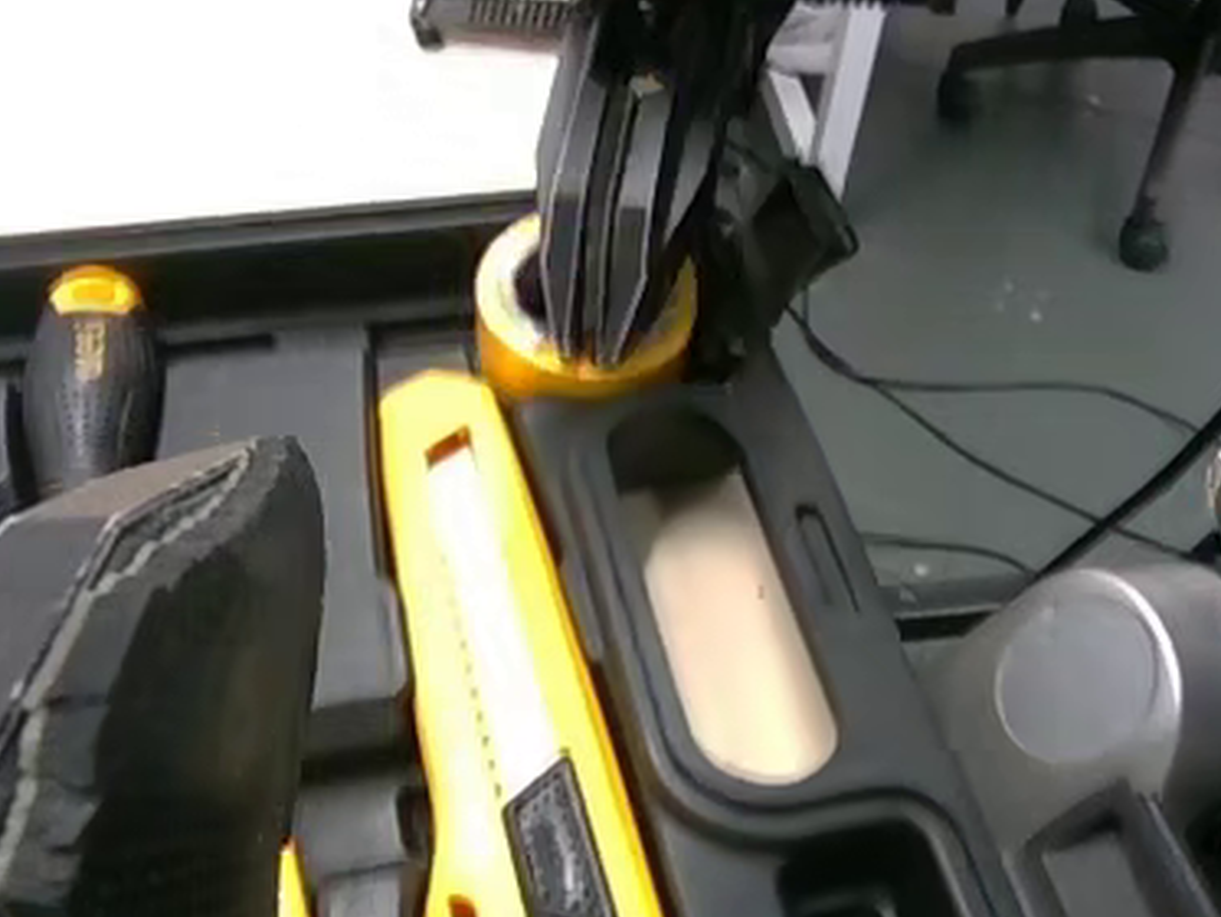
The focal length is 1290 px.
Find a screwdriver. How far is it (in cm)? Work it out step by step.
Location: (90, 381)
Endpoints: (24, 381), (158, 381)
Size in pixels = 158 - 24 = 134 px
Real size ≈ 2.4 cm
Distance from the camera = focal length * real size / size in pixels = 1290 * 2.4 / 134 = 23.1 cm
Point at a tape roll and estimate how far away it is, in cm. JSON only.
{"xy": [518, 361], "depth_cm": 25.4}
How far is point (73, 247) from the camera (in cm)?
26.0
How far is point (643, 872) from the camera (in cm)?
20.2
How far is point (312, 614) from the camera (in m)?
0.095
